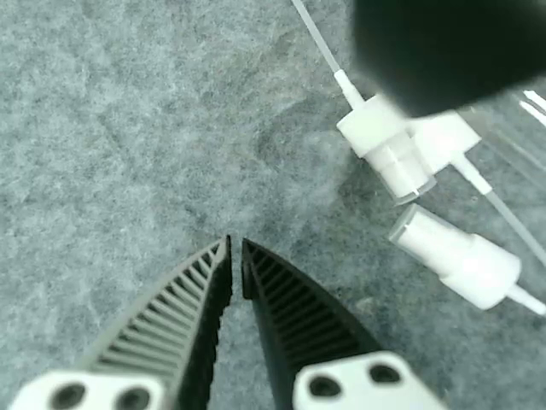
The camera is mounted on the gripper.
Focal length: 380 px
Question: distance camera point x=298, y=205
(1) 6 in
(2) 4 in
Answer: (1) 6 in

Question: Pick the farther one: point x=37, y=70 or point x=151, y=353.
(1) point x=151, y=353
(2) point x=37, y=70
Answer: (2) point x=37, y=70

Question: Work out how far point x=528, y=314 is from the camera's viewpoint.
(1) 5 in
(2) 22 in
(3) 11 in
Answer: (1) 5 in

